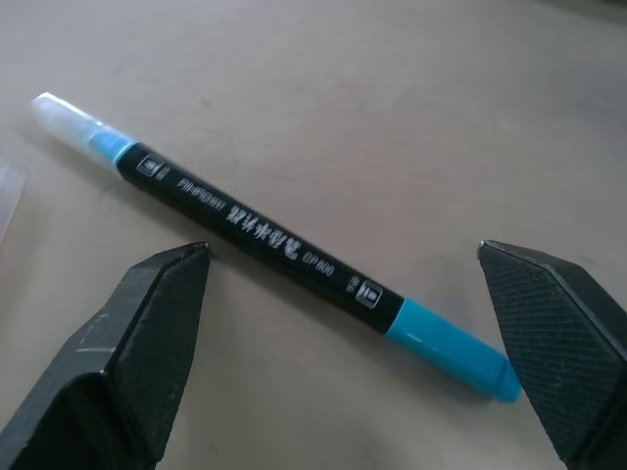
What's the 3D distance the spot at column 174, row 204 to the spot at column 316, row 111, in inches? 2.1 inches
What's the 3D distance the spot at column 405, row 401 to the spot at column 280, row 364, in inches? 1.2 inches
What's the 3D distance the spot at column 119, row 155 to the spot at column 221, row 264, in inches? 1.6 inches
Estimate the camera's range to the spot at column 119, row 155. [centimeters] 10.5 centimeters
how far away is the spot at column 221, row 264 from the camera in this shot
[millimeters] 105 millimeters
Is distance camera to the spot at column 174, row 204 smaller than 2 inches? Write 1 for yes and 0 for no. 0
